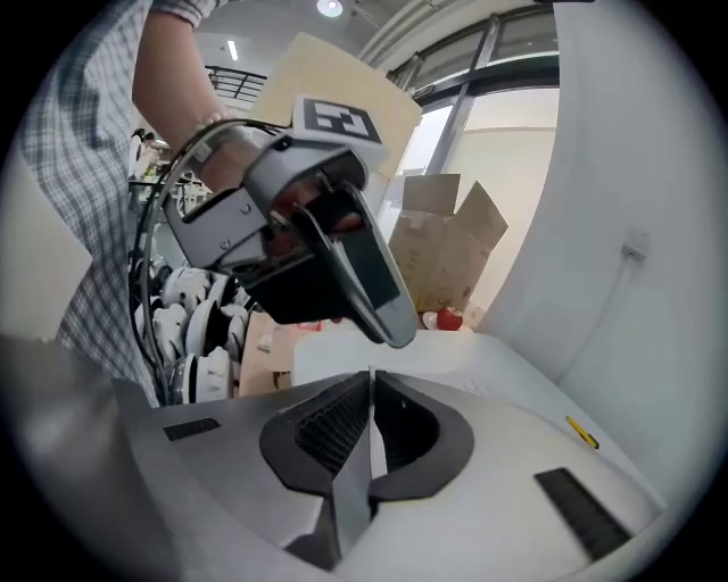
Query: Distance from camera: which is greater, the spot at x=408, y=282 or the spot at x=370, y=302?
(A) the spot at x=408, y=282 (B) the spot at x=370, y=302
Result: A
Query: Estimate the camera's range to the spot at x=487, y=189.
(A) 148 cm (B) 247 cm (C) 89 cm (D) 409 cm
Result: C
Query: Measure the spot at x=314, y=258 to the spot at x=394, y=207, straight line.
(A) 339 cm (B) 176 cm (C) 92 cm
Result: B
Query: how far away is the spot at x=314, y=258 from the camera in this shot
(A) 12 cm (B) 3 cm (C) 6 cm (D) 25 cm
Result: A
